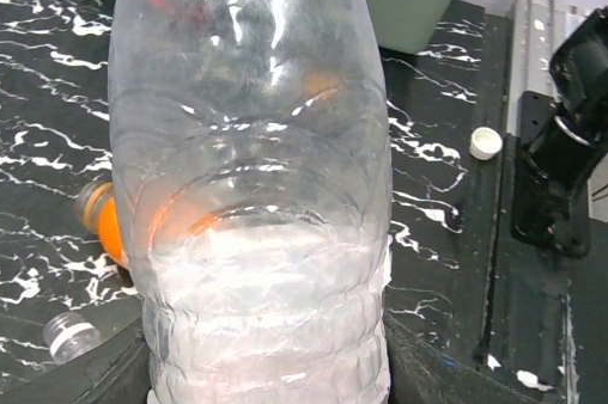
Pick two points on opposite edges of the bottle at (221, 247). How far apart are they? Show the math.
Real size ≈ 5.1 cm
Edges: (126, 254), (387, 237)
Size in pixels = √((387 − 126)² + (254 − 237)²) = 262 px
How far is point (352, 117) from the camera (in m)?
0.09
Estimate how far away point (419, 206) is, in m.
0.47
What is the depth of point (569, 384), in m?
0.39
